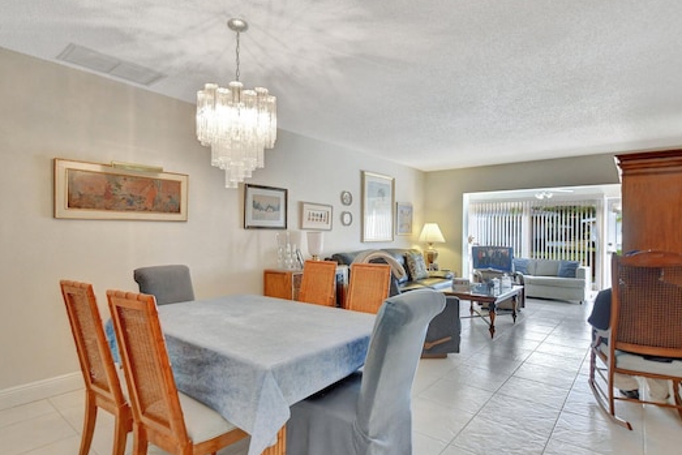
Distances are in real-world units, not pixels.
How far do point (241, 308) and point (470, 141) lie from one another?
13.0ft

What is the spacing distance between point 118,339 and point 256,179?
299 cm

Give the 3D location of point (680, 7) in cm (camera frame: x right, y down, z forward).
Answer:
(188, -122, 210)

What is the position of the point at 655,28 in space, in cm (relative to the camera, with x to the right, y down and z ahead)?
(192, -122, 232)

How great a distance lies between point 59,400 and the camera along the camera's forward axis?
2813 millimetres

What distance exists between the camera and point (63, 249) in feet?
9.69

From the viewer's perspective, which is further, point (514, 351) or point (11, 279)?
point (514, 351)

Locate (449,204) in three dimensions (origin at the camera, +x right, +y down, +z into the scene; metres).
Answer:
(2.12, -0.46, 7.46)

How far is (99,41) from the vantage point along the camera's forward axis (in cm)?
259

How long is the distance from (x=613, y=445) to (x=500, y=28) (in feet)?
8.37

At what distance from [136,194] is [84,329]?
69.5 inches

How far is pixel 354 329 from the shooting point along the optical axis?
204 centimetres

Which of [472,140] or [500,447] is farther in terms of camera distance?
[472,140]

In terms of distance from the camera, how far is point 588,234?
7706 millimetres

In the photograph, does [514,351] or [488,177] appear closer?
[514,351]

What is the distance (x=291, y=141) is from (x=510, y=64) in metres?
2.73

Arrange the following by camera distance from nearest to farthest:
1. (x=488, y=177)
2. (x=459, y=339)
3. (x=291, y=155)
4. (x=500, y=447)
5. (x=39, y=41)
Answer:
(x=500, y=447) < (x=39, y=41) < (x=459, y=339) < (x=291, y=155) < (x=488, y=177)

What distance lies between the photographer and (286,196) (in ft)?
15.5

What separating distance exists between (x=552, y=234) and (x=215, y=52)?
25.1 feet

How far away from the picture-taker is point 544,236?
26.5 ft

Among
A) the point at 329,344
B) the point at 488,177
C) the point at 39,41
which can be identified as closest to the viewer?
the point at 329,344

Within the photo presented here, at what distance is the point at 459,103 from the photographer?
3.71m

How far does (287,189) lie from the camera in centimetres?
476
